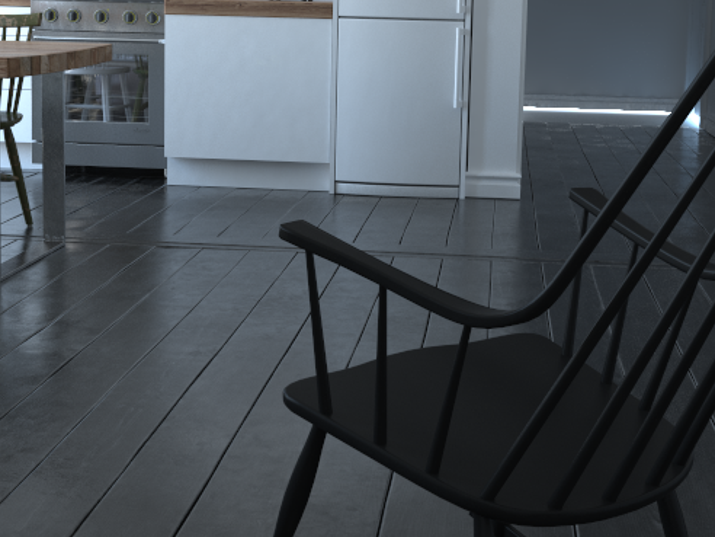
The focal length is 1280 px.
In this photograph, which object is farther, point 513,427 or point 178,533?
point 178,533

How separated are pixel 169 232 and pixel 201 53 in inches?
49.2

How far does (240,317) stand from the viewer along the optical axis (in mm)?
3712

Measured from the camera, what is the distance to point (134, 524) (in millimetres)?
2316

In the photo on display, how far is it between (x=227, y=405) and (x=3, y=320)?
98cm

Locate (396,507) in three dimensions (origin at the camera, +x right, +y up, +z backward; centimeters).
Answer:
(7, -44, -241)

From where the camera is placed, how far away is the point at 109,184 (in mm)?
6070

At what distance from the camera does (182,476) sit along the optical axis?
254cm

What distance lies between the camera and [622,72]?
10408mm

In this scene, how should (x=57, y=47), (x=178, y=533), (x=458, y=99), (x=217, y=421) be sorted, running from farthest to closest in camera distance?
1. (x=458, y=99)
2. (x=57, y=47)
3. (x=217, y=421)
4. (x=178, y=533)

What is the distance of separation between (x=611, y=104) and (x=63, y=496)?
863 centimetres

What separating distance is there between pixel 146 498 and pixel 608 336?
1611 millimetres

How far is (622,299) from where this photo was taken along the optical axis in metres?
1.41

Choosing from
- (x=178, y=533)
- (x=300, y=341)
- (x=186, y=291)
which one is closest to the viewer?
(x=178, y=533)

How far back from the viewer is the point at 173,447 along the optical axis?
8.82ft

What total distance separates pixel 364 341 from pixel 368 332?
3.5 inches

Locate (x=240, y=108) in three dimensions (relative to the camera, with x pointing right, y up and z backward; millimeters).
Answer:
(-542, 742, -5898)

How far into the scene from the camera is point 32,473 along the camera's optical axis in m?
2.54

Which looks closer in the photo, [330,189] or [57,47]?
[57,47]

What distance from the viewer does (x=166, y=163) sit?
20.3ft

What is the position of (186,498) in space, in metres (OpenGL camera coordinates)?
(-0.32, -0.42, -2.43)

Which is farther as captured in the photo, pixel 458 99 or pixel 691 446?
pixel 458 99

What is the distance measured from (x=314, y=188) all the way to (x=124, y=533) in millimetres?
3822
